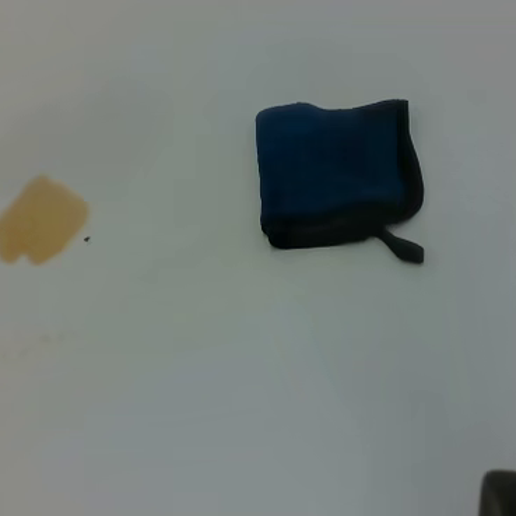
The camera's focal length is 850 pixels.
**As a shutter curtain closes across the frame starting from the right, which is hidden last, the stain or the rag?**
the stain

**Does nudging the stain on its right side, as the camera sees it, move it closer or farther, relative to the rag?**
farther

